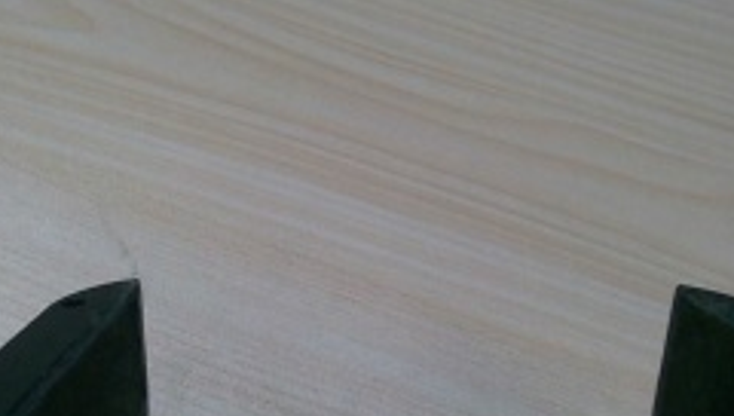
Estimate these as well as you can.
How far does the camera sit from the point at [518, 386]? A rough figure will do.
147 mm
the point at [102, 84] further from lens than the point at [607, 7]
no
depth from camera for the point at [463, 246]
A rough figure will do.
171 mm
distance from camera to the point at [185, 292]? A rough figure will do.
146 mm
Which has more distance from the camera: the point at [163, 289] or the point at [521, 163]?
the point at [521, 163]
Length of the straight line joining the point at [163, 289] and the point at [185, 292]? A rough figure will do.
5 mm
